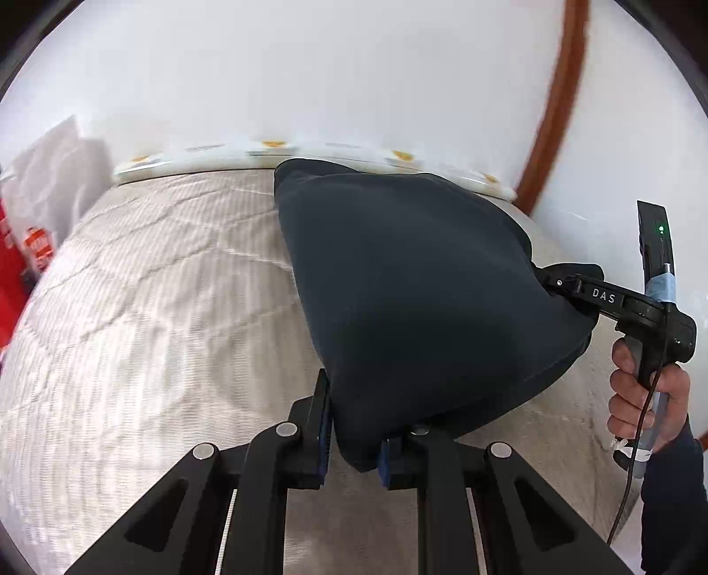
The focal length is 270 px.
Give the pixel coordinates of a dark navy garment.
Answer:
(420, 292)

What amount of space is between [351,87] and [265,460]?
53.2cm

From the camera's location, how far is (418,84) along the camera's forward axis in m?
0.38

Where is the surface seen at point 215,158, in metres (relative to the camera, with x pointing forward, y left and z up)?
(0.368, 0.229, 0.251)

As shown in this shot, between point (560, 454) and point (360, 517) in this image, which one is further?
point (560, 454)

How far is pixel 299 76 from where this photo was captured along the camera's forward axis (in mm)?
337

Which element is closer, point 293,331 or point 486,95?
point 293,331

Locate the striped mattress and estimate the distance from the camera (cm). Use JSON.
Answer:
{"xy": [155, 331], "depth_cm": 16.8}

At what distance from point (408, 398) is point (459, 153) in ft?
1.99

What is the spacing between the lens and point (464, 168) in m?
0.54

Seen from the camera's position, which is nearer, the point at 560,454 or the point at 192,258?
the point at 560,454

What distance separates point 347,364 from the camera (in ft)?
0.34

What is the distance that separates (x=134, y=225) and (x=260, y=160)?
0.782 ft

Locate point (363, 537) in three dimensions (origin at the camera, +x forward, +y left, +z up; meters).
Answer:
(0.106, -0.007, -0.123)

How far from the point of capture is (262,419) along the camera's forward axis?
14.6 centimetres

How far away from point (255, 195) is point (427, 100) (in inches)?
15.17

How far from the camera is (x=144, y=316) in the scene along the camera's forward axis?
0.17 metres

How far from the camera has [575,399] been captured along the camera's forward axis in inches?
7.62

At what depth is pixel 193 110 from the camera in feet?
1.05
